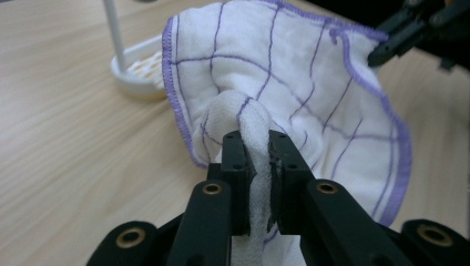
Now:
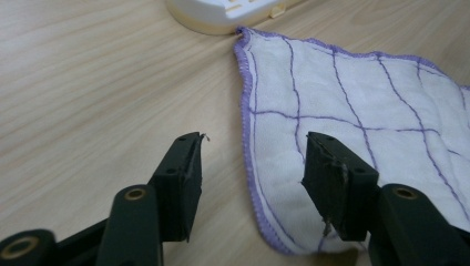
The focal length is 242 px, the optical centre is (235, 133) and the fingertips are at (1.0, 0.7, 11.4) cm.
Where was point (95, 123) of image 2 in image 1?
[64, 178]
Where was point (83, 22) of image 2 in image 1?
[57, 109]
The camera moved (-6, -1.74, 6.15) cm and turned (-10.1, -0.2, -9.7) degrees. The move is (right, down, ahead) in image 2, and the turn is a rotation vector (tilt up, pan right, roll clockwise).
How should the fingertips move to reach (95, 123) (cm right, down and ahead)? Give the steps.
Match in image 1: (64, 178)
Lens distortion: small
Corrected for the turn = (64, 178) rotated by (10.1, 0.2, 9.7) degrees = (65, 106)
Parallax in x = 65 − 95 = -30 px
Pixels from centre = 65 − 235 = -170 px
Depth = (focal length × move right − pixels from centre × move ahead) ÷ parallax = (242 × (-6) − (-170) × 6.15) ÷ (-30) = (-1452 − (-1045.5)) ÷ (-30) = -406.5 ÷ (-30) = 13.6 cm
Right of the camera = (x − centre x) × depth ÷ focal length = (95 − 235) × 13.6 ÷ 242 = -7.9 cm
Down from the camera = (y − centre y) × depth ÷ focal length = (123 − 133) × 13.6 ÷ 242 = -0.6 cm
From the fingertips = (right, down, depth) − fingertips = (-7.9, -0.6, 13.6) − (1.0, 0.7, 11.4) = (-8.9, -1.3, 2.2) cm
Between the fingers? no
